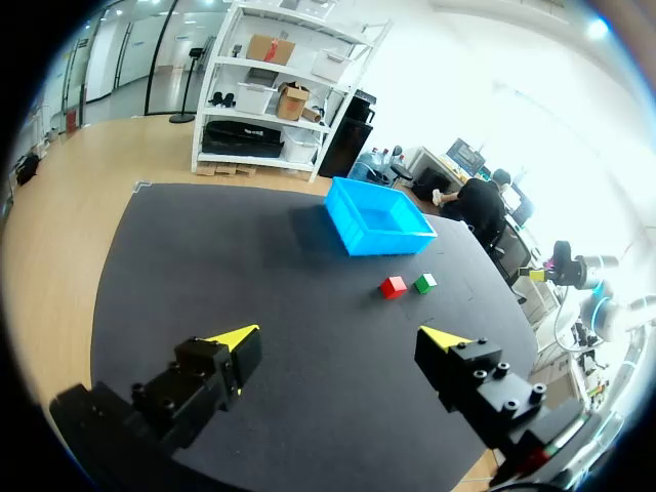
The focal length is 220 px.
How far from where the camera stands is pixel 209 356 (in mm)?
60

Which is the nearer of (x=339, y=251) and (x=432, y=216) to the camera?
(x=339, y=251)

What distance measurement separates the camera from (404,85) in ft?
5.878

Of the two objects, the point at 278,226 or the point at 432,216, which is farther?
the point at 432,216

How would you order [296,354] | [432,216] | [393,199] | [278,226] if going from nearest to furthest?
[296,354], [278,226], [393,199], [432,216]

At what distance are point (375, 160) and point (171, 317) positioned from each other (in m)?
2.334

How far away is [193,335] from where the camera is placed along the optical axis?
19.9cm

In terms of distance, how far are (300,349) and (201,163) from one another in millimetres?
1815

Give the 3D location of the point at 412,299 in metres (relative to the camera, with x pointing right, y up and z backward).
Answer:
(0.146, -0.096, -0.397)

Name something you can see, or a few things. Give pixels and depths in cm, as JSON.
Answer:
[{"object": "red cube", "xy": [392, 288], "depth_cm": 36.3}]

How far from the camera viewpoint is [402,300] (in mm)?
383

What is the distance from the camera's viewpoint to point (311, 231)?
1.341 ft

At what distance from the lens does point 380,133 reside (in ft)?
7.075

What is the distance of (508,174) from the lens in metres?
1.598

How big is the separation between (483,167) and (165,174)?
12.570ft

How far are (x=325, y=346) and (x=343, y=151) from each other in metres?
2.040

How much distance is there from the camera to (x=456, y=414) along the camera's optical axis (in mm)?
248

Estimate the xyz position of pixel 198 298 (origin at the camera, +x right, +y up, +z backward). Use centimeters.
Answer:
(-18.0, -6.2, -23.2)
